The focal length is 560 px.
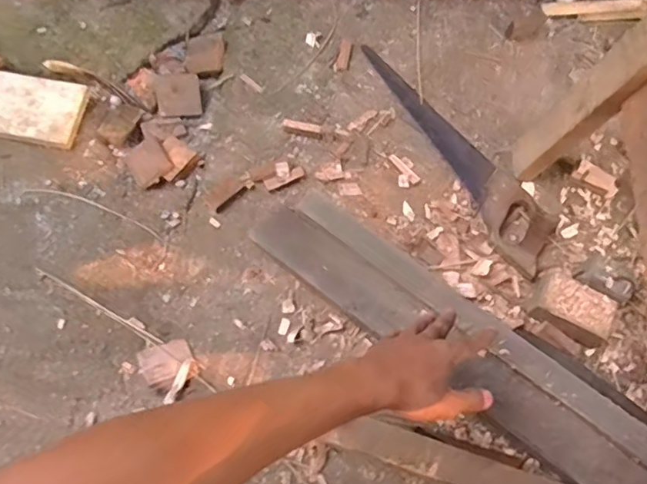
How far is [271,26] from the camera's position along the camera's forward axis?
90.7cm

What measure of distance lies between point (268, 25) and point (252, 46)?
0.048 m

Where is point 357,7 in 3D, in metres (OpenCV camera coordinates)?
(0.056, -0.381, 0.919)

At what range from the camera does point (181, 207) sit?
2.618 ft

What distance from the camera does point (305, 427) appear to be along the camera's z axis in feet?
1.240

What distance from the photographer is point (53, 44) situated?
899 millimetres

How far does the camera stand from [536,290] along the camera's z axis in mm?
725

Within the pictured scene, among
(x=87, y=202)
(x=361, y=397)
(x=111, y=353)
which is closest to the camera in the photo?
(x=361, y=397)

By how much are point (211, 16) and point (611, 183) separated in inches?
26.86

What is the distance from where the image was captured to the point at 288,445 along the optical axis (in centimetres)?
37.7

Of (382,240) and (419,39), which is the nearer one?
(382,240)

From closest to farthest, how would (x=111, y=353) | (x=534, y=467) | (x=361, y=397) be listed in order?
1. (x=361, y=397)
2. (x=534, y=467)
3. (x=111, y=353)

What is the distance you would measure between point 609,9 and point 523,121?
256 millimetres

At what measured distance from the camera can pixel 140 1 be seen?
0.928m

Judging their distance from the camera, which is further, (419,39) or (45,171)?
(419,39)

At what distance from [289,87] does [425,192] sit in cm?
26.5

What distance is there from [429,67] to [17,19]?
654 mm

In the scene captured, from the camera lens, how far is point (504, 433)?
0.661m

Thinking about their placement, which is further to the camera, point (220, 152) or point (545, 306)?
point (220, 152)

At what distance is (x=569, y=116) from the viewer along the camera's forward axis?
0.682 meters

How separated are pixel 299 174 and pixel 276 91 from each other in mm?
154

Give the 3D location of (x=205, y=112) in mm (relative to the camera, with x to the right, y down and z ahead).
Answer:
(-181, -200, 880)

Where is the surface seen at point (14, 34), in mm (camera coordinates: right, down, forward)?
(-483, -325, 913)
